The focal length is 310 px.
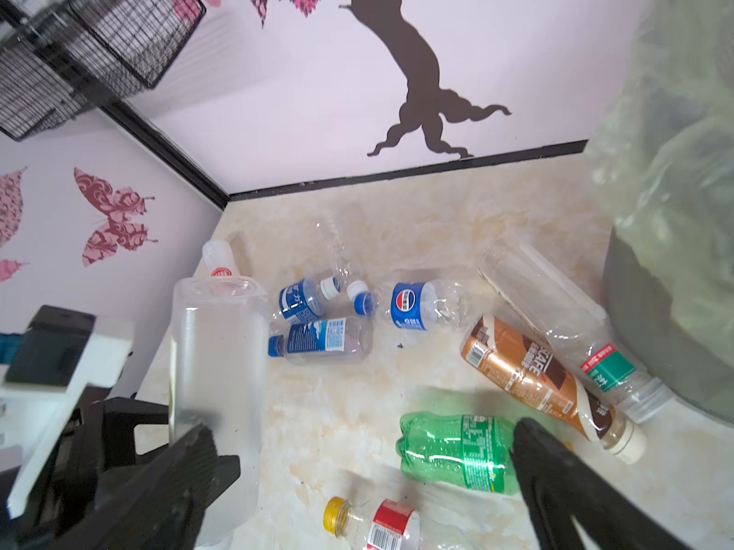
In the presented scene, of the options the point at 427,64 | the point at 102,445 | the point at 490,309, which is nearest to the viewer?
the point at 102,445

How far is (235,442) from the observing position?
21.8 centimetres

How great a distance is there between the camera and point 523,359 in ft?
1.019

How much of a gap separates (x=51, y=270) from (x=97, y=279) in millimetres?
71

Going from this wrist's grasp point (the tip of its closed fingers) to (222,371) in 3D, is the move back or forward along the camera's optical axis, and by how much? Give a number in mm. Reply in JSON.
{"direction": "forward", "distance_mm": 106}

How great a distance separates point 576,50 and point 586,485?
49.6cm

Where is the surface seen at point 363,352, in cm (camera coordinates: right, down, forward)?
(-0.6, 9.9, 43.1)

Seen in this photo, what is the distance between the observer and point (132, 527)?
0.065 m

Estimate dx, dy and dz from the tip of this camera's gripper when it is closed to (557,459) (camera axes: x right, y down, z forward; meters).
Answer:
(0.048, -0.005, -0.020)

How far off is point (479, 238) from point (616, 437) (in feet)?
0.844

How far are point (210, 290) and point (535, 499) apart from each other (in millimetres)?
193

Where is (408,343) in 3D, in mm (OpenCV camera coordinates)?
(56, 88, 429)

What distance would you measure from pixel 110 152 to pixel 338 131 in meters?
0.477

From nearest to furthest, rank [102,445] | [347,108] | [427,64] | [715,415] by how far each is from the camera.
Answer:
[102,445] < [715,415] < [427,64] < [347,108]

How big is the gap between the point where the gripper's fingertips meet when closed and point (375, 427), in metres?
0.332

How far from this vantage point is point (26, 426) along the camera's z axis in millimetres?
160

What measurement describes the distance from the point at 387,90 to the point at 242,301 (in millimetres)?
423

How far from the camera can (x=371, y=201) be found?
57.3 cm

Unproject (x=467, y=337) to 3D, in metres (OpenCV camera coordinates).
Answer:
(0.108, 0.062, 0.338)

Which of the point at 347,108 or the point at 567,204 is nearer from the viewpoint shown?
the point at 567,204

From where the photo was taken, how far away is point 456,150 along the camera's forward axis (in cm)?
54.1

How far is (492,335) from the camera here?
0.327 m

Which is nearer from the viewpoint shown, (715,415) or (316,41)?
(715,415)

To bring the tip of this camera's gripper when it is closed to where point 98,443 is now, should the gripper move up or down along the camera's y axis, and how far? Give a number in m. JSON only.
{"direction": "down", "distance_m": 0.052}

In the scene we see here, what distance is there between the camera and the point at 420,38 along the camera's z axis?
413 millimetres

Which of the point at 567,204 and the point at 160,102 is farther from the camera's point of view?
the point at 160,102

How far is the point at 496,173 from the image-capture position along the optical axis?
48.6 centimetres
